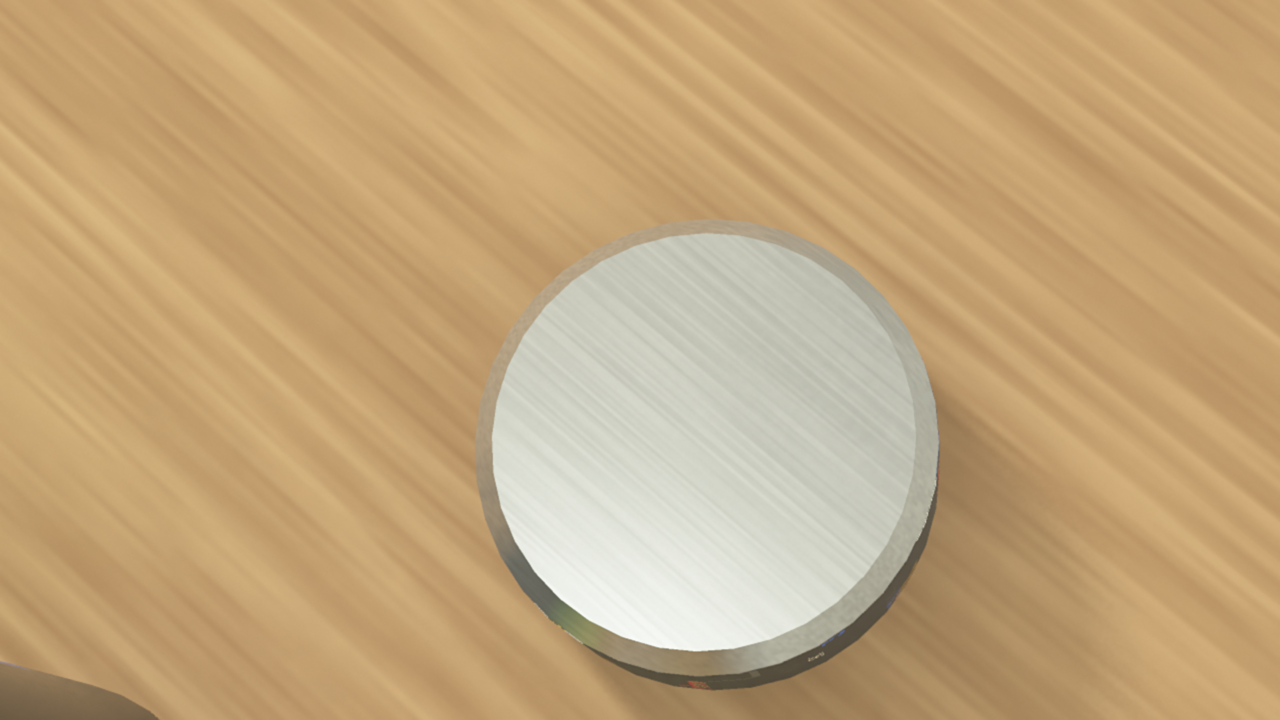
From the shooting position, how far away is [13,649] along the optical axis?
0.447 meters

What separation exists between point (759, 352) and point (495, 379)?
0.049 metres

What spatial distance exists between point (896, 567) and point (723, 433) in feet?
0.128

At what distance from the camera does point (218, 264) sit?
461mm

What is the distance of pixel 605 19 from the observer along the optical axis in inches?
18.20

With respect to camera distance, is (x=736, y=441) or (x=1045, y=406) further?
(x=1045, y=406)

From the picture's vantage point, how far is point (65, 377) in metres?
0.459

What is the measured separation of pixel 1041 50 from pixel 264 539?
0.184 m

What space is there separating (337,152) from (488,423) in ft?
0.276

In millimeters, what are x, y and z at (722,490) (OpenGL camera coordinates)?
(15, -23, -400)

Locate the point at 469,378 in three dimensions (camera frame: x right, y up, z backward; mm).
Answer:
(-34, -4, -448)

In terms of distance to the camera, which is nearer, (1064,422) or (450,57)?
(1064,422)

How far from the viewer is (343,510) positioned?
0.445m

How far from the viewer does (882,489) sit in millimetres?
396

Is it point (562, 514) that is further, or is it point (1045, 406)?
point (1045, 406)

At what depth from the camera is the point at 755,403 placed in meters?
0.403

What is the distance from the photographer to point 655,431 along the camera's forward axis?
404 mm
